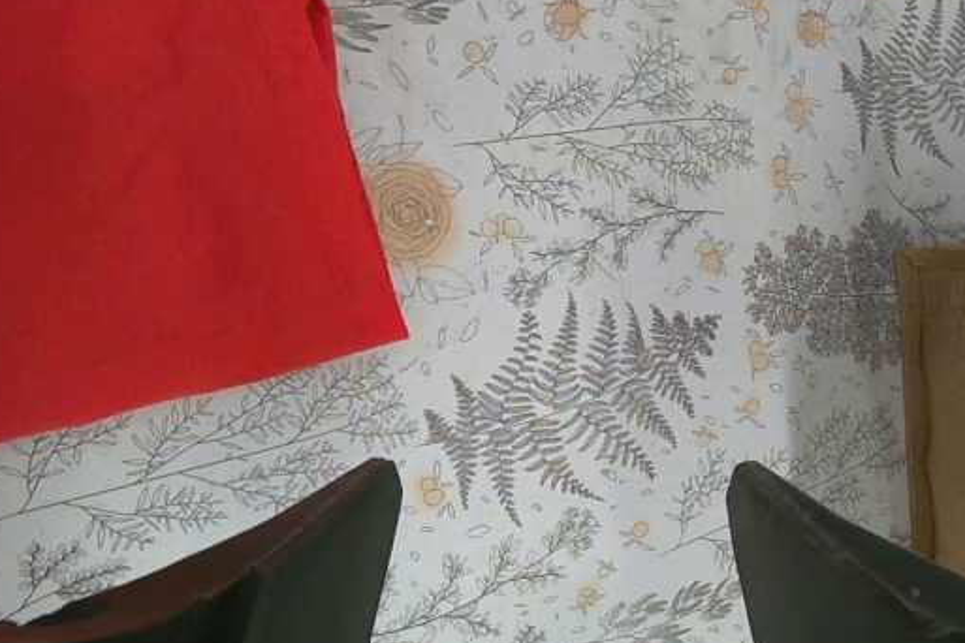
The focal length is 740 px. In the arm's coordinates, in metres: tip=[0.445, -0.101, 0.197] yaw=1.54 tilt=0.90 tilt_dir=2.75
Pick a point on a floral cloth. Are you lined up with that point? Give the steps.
Floral cloth: at (659, 143)
Spot straight below the gripper: (395, 402)
Offset right in the picture ≈ 0.125 m
Offset up in the picture ≈ 0.123 m
Picture right, in the arm's axes = (cos(yaw), sin(yaw)) = (cos(1.54), sin(1.54)) = (0.031, 1.000)
Picture up, in the arm's axes = (-sin(yaw), cos(yaw)) = (-1.000, 0.031)
Move = offset right * picture right + offset up * picture up = 0.125 * (0.031, 1.000) + 0.123 * (-1.000, 0.031) = (-0.119, 0.129) m
New position = tip + move = (0.445, -0.101) + (-0.119, 0.129) = (0.326, 0.028) m
Distance to move = sqrt((-0.119)^2 + 0.129^2) = 0.176 m
Lined up (within 0.02 m)? 0.176 >= 0.02, so no
